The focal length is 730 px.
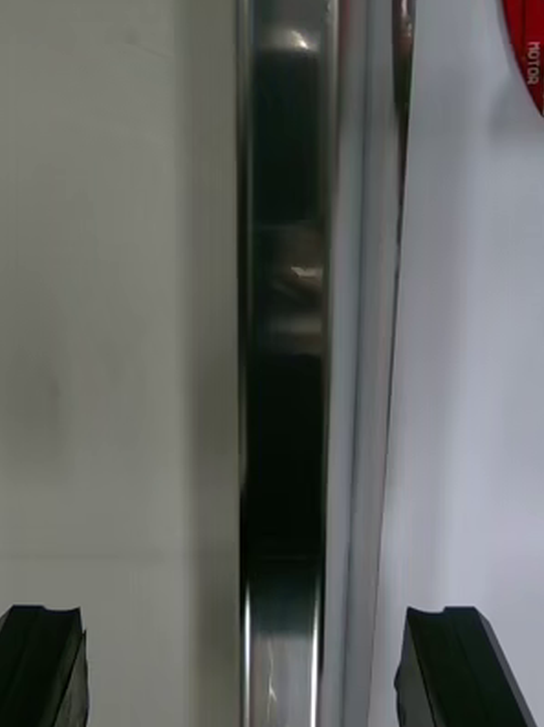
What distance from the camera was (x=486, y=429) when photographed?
125mm

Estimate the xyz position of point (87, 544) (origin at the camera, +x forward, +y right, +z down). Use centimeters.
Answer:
(13.5, -3.4, 3.3)

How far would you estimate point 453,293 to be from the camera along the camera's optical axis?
4.59 inches

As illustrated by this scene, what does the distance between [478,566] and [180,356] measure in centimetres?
6.5

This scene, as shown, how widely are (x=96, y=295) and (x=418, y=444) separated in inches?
2.35

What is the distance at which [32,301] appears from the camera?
0.119 metres

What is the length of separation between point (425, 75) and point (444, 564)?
8.4cm

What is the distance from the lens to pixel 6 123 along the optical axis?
0.109m

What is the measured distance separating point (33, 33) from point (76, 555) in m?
0.091

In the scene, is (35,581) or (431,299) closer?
(431,299)

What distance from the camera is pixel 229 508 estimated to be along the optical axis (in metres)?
0.132

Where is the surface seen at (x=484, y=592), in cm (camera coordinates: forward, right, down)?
(13.6, 3.8, 4.0)

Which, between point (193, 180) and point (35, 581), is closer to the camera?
point (193, 180)

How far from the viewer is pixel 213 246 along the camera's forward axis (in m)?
0.116

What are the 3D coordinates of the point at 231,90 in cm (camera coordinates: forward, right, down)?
(10.7, -0.6, -4.2)

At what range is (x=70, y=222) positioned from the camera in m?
0.114

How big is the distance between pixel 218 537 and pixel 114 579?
22 millimetres

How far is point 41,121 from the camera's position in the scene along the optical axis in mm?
109

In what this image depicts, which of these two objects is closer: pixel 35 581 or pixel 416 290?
pixel 416 290

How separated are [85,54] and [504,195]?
2.69 inches

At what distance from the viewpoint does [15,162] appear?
0.111 meters
